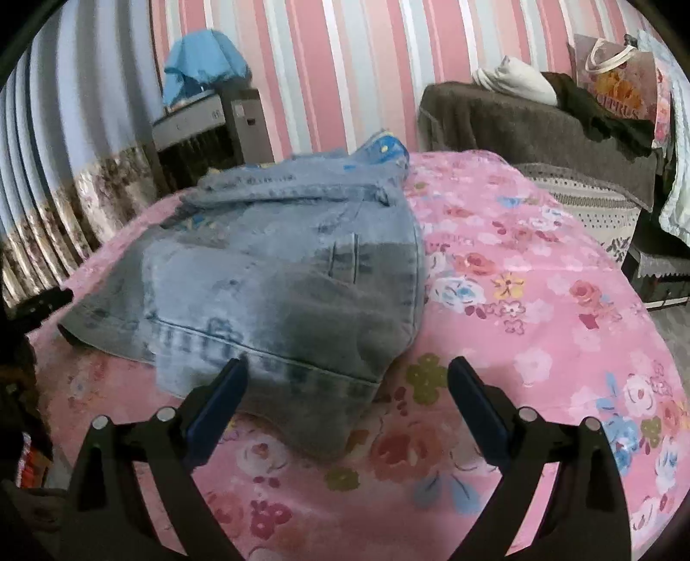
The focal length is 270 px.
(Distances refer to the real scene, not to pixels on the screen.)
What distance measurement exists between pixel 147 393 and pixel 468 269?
10.87 inches

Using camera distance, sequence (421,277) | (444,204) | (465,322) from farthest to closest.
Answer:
(444,204)
(421,277)
(465,322)

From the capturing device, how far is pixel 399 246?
0.217 meters

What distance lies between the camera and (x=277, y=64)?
762mm

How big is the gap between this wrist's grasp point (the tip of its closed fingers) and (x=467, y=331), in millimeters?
76

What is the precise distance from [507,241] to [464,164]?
11.49 inches

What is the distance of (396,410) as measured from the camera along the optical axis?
0.399ft

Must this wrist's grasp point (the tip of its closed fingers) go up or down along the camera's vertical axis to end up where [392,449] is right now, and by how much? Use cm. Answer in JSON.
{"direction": "down", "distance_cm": 4.1}

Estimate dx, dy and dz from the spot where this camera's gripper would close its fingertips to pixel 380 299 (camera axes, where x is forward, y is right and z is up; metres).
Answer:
(0.039, 0.021, 0.026)

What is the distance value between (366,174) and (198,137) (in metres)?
0.745

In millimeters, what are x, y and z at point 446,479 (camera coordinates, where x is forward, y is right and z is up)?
(88, 45, -87)

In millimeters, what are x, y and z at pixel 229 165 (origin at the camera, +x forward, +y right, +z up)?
(795, -404, 408)

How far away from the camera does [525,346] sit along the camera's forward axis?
13.1cm

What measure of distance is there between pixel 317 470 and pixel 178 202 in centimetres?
57.0

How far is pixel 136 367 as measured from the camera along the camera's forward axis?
177mm

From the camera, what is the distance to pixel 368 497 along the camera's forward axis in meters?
0.089

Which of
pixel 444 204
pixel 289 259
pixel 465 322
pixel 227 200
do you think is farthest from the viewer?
pixel 227 200

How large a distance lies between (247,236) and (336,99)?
86.6cm

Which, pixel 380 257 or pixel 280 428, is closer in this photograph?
pixel 280 428

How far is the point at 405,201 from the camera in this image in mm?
280

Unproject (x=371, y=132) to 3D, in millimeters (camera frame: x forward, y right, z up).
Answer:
(927, 99, 595)

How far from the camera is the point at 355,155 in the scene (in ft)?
1.370

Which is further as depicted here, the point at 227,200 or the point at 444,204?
the point at 227,200

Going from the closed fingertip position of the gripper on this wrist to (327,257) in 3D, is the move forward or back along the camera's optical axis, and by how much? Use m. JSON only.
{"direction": "forward", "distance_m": 0.092}

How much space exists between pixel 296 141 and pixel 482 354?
1.101 meters

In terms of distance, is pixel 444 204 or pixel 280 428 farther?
pixel 444 204

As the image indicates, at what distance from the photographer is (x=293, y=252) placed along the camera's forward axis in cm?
24.4
